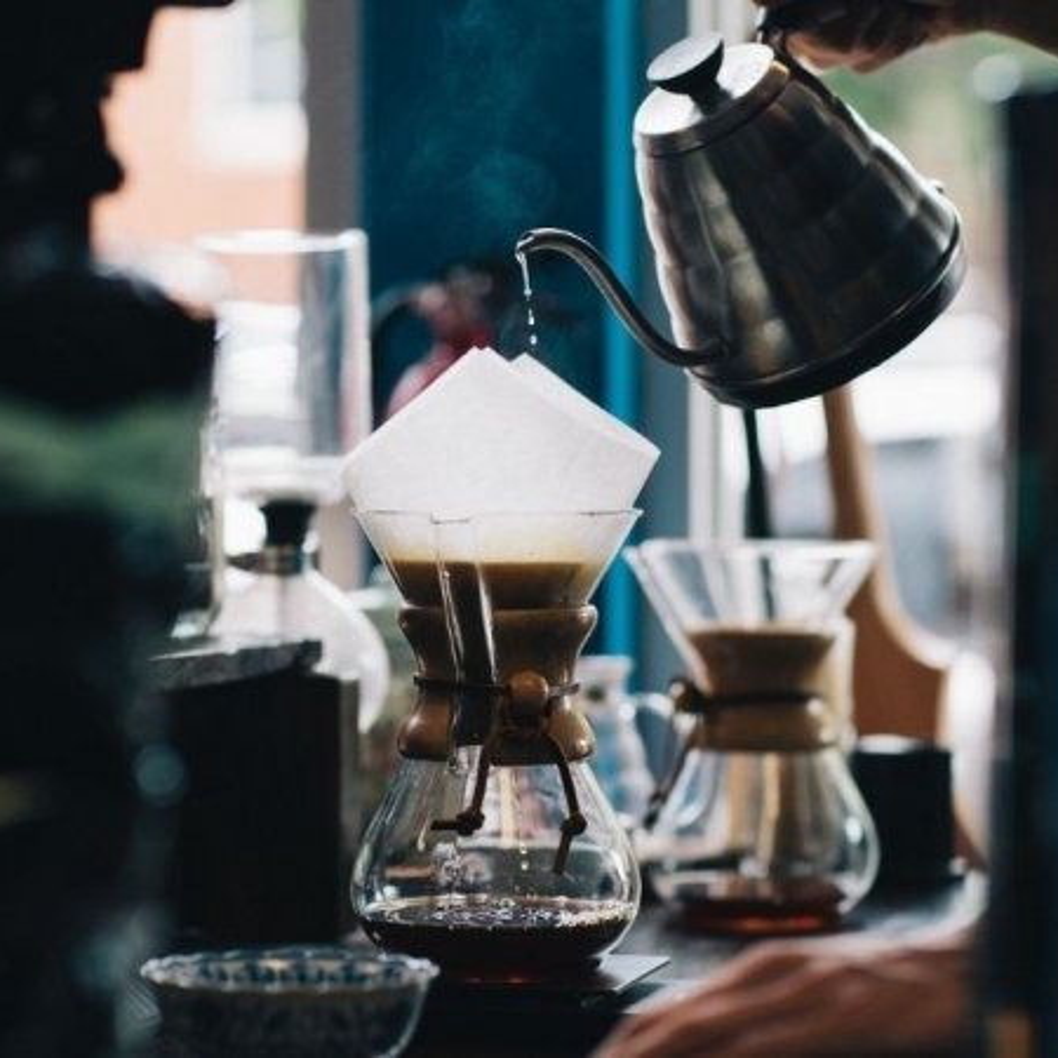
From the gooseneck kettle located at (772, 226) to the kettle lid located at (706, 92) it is 0.07 m.
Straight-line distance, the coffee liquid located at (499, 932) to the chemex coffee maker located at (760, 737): 0.39 m.
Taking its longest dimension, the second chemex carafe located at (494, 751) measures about 0.21 m.
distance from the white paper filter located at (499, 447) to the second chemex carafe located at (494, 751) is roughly 0.14 m
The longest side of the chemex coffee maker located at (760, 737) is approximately 0.21 m.
